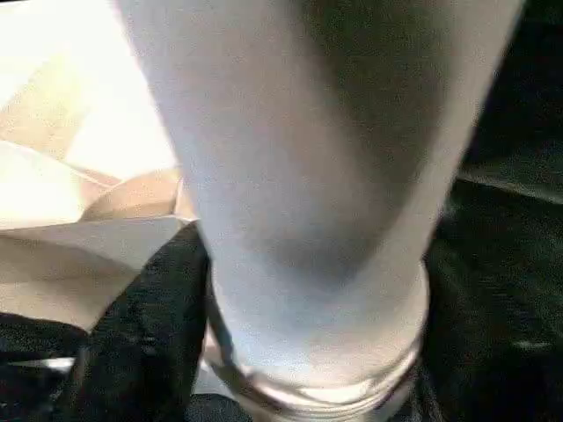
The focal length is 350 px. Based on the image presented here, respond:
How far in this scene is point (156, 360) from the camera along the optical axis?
6.8 centimetres

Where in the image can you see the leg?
(307, 176)
